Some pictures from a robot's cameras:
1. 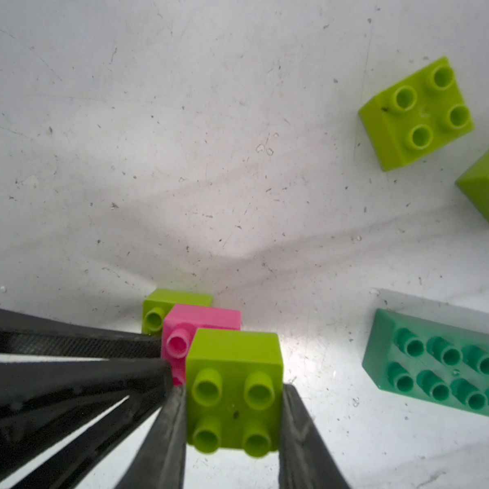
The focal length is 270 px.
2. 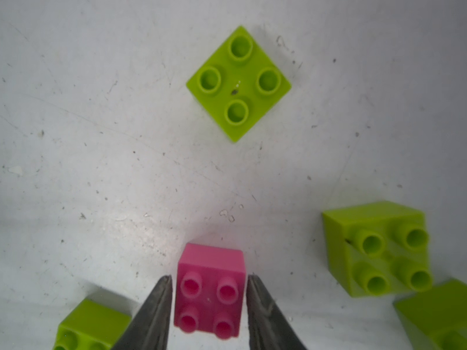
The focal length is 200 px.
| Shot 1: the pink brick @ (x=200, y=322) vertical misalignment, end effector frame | Up: 0.4 inches |
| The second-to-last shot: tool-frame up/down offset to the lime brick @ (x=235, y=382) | Up: 0.5 inches |
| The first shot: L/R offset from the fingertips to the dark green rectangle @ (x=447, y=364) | Right: 3.6 inches |
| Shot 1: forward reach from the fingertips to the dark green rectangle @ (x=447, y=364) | 0.9 inches |
